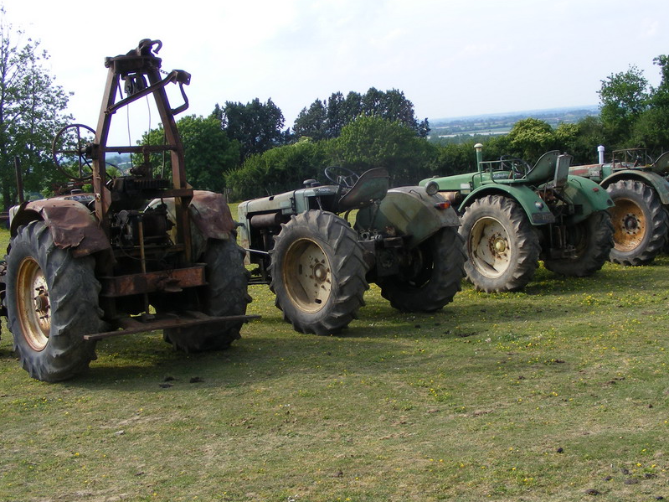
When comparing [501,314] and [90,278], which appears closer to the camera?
[90,278]

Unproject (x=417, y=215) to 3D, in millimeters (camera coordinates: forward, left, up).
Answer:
(10424, -999, 423)

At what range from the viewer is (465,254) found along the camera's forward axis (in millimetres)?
10482

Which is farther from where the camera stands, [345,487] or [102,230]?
[102,230]

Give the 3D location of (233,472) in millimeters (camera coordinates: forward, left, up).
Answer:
(5084, 596, -1301)

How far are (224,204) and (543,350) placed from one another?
3.39m

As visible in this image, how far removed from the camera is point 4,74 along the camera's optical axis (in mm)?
50214

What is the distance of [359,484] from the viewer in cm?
474

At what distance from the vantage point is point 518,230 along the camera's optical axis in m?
11.9

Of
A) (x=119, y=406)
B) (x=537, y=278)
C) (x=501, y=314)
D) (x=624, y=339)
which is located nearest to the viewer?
(x=119, y=406)

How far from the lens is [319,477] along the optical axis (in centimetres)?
491

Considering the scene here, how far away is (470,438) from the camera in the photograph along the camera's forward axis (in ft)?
17.8

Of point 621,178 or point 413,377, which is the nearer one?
point 413,377

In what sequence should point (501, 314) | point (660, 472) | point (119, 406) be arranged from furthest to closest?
1. point (501, 314)
2. point (119, 406)
3. point (660, 472)

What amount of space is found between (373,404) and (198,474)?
1.74m

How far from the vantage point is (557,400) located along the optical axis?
245 inches

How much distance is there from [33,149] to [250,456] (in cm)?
4636

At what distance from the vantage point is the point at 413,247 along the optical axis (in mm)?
10612

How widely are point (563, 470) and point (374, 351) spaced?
378 centimetres

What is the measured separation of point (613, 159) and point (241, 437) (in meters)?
11.1

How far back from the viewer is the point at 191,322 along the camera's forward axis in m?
7.88

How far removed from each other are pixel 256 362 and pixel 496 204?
17.7 ft

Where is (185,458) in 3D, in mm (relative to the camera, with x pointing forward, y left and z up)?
(5411, 932, -1294)
